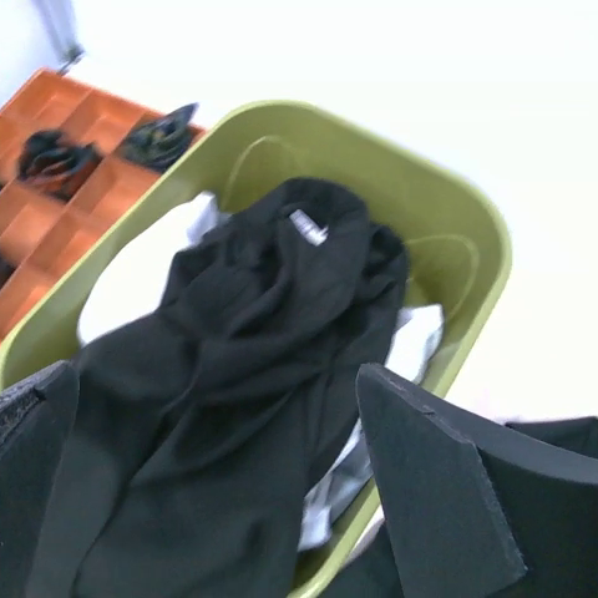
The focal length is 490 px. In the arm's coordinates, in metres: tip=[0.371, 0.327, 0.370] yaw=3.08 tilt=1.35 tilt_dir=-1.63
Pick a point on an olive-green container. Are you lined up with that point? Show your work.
Olive-green container: at (268, 142)
Where the gripper would land if it went straight down: (229, 464)
Offset right in the image ≈ 0.039 m
Offset up in the image ≈ 0.313 m
Image right, in the arm's axes = (cos(yaw), sin(yaw)) = (cos(3.08), sin(3.08)) = (-0.998, 0.062)
Image up, in the arm's axes = (-sin(yaw), cos(yaw)) = (-0.062, -0.998)
Move = offset right × image right + offset up × image up = 0.039 × (-0.998, 0.062) + 0.313 × (-0.062, -0.998) = (-0.058, -0.310) m
New position = tip + move = (0.371, 0.327) + (-0.058, -0.310) = (0.313, 0.017) m
Length of the move = √((-0.058)² + (-0.310)²) = 0.315 m
Lined up (within 0.02 m)? 0.315 ≥ 0.02, so no
